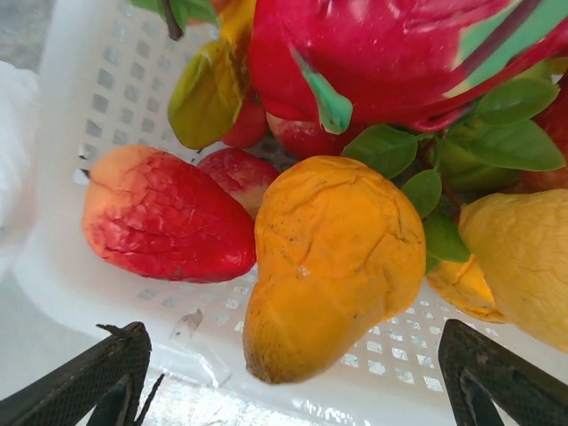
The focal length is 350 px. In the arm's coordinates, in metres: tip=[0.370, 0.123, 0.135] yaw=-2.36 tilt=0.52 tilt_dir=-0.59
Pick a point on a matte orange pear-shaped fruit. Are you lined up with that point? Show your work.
Matte orange pear-shaped fruit: at (337, 266)
Spot straight below the gripper: (294, 340)
Gap right in the picture ≈ 0.012 m
Gap up in the picture ≈ 0.019 m
Picture right, in the arm's axes = (cos(yaw), sin(yaw)) = (cos(-2.36), sin(-2.36)) = (-0.710, -0.704)
Picture up, in the arm's axes = (-sin(yaw), cos(yaw)) = (0.704, -0.710)
Move = gap right · picture right + gap up · picture up = 0.012 · (-0.710, -0.704) + 0.019 · (0.704, -0.710) = (0.005, -0.022) m
Goal = tip + move = (0.370, 0.123) + (0.005, -0.022) = (0.375, 0.101) m
Distance to move = √(0.005² + (-0.022)²) = 0.023 m
Lined up (within 0.02 m)? 0.023 ≥ 0.02, so no
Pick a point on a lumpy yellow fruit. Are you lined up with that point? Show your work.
Lumpy yellow fruit: at (524, 266)
Spot straight below the gripper: (294, 340)
Gap right in the picture ≈ 0.069 m
Gap up in the picture ≈ 0.019 m
Picture right, in the arm's axes = (cos(yaw), sin(yaw)) = (cos(-2.36), sin(-2.36)) = (-0.710, -0.704)
Picture up, in the arm's axes = (-sin(yaw), cos(yaw)) = (0.704, -0.710)
Move = gap right · picture right + gap up · picture up = 0.069 · (-0.710, -0.704) + 0.019 · (0.704, -0.710) = (-0.036, -0.062) m
Goal = tip + move = (0.370, 0.123) + (-0.036, -0.062) = (0.334, 0.061) m
Distance to move = √((-0.036)² + (-0.062)²) = 0.072 m
Lined up (within 0.02 m)? 0.072 ≥ 0.02, so no
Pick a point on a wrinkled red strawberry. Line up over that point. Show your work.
Wrinkled red strawberry: at (169, 217)
Spot straight below the gripper: (294, 340)
Gap right in the picture ≈ -0.050 m
Gap up in the picture ≈ 0.035 m
Picture right, in the arm's axes = (cos(yaw), sin(yaw)) = (cos(-2.36), sin(-2.36)) = (-0.710, -0.704)
Picture up, in the arm's axes = (-sin(yaw), cos(yaw)) = (0.704, -0.710)
Move = gap right · picture right + gap up · picture up = -0.050 · (-0.710, -0.704) + 0.035 · (0.704, -0.710) = (0.060, 0.010) m
Goal = tip + move = (0.370, 0.123) + (0.060, 0.010) = (0.430, 0.133) m
Distance to move = √(0.060² + 0.010²) = 0.061 m
Already lined up (within 0.02 m)? 0.061 ≥ 0.02, so no
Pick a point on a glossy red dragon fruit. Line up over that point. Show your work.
Glossy red dragon fruit: at (381, 53)
Spot straight below the gripper: (294, 340)
Gap right in the picture ≈ 0.024 m
Gap up in the picture ≈ 0.080 m
Picture right, in the arm's axes = (cos(yaw), sin(yaw)) = (cos(-2.36), sin(-2.36)) = (-0.710, -0.704)
Picture up, in the arm's axes = (-sin(yaw), cos(yaw)) = (0.704, -0.710)
Move = gap right · picture right + gap up · picture up = 0.024 · (-0.710, -0.704) + 0.080 · (0.704, -0.710) = (0.039, -0.074) m
Goal = tip + move = (0.370, 0.123) + (0.039, -0.074) = (0.409, 0.049) m
Distance to move = √(0.039² + (-0.074)²) = 0.084 m
Already lined up (within 0.02 m)? 0.084 ≥ 0.02, so no
